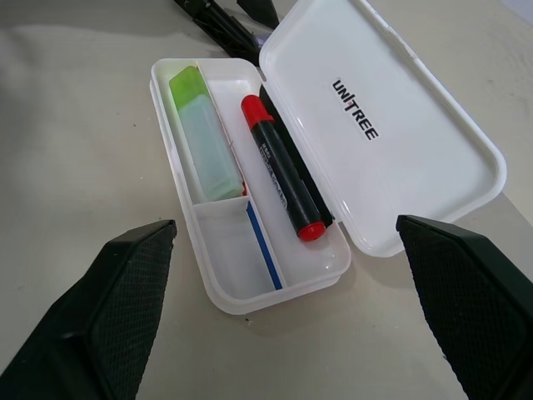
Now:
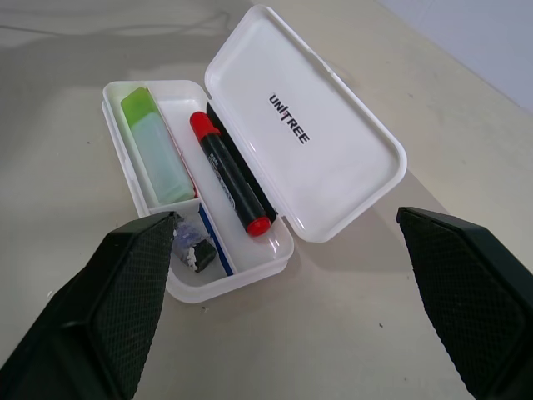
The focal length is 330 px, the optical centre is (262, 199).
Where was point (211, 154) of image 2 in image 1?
[263, 145]
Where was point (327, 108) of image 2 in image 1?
[403, 100]
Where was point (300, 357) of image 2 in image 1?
[351, 387]
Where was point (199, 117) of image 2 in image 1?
[251, 102]
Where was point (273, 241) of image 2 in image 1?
[327, 249]
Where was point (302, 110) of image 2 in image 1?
[372, 100]
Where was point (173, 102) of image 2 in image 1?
[224, 82]
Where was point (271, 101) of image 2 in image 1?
[335, 87]
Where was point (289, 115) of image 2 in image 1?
[355, 105]
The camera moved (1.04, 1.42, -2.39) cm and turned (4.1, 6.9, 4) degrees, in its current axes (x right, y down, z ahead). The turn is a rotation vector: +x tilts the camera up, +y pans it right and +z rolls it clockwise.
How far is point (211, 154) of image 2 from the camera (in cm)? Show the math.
In image 1: (263, 145)
Lens distortion: small
With the camera's turn undone = (263, 145) rotated by (-4.1, -6.9, -4) degrees = (220, 170)
Disparity in y = 170 - 154 = 16 px
Pixels from centre = 170 - 199 = -29 px
Depth = (focal length × move down - pixels from centre × move ahead) / disparity = (330 × 1.42 - (-29) × (-2.39)) / 16 = (468.6 - 69.31) / 16 = 399.29 / 16 = 25.0 cm
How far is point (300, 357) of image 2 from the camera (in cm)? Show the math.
In image 1: (351, 387)
Lens distortion: small
With the camera's turn undone = (351, 387) rotated by (-4.1, -6.9, -4) degrees = (326, 408)
Disparity in y = 408 - 357 = 51 px
Pixels from centre = 408 - 199 = 209 px
Depth = (focal length × move down - pixels from centre × move ahead) / disparity = (330 × 1.42 - 209 × (-2.39)) / 51 = (468.6 - (-499.51)) / 51 = 968.11 / 51 = 19.0 cm
